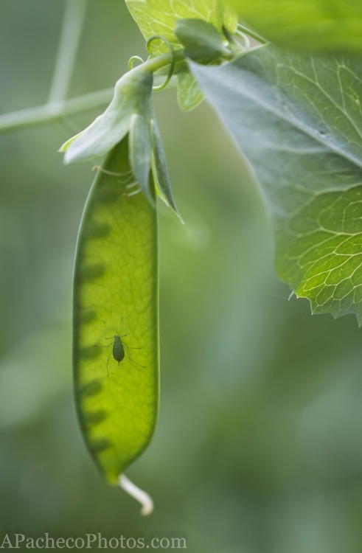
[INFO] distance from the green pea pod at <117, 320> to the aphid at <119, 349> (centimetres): 0.5
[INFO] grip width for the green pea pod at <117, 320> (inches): 0.5
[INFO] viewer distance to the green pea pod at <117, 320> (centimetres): 16.3
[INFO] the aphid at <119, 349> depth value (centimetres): 16.5
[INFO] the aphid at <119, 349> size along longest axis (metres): 0.010
